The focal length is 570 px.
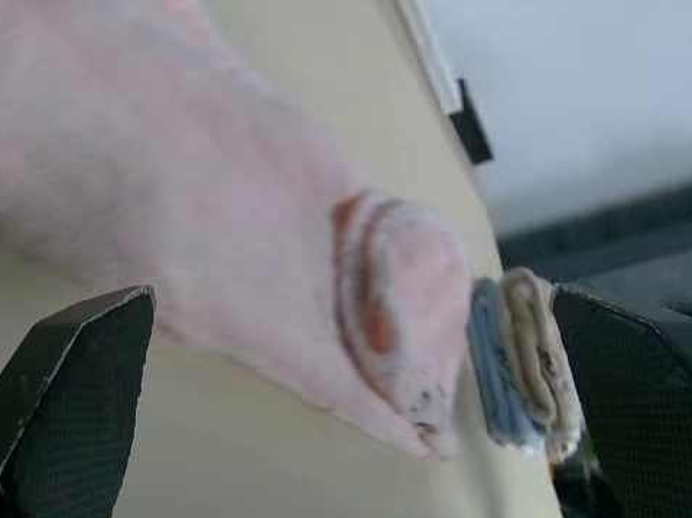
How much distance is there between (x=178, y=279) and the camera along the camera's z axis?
0.16 meters

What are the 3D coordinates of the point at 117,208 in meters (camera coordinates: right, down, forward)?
(-0.061, -0.014, 0.147)

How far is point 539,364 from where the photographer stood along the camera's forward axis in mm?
550

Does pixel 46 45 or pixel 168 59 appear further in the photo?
pixel 168 59

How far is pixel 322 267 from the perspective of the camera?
0.25 metres

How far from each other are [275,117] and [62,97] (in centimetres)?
10.8

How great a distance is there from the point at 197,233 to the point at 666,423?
138 mm

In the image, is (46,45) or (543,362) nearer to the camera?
(46,45)

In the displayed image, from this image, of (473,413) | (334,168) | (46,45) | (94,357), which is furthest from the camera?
(473,413)

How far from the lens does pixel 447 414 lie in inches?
12.39

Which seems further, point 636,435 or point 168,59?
point 168,59

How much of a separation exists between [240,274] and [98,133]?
0.07 meters

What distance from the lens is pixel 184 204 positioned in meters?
0.17

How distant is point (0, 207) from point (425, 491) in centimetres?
27.7

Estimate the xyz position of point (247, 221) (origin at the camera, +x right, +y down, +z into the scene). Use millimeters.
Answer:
(-36, -14, 203)

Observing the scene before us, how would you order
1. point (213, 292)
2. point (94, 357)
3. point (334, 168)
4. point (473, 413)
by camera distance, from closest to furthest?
point (94, 357)
point (213, 292)
point (334, 168)
point (473, 413)

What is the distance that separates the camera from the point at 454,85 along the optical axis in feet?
2.85

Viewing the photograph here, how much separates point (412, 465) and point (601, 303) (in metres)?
0.25

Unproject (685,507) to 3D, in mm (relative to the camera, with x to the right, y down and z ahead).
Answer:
(40, 30, 70)

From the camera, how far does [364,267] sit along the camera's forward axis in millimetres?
271

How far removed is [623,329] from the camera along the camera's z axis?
0.271ft

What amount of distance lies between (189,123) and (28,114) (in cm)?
6.1

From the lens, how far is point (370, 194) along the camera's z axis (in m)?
0.30
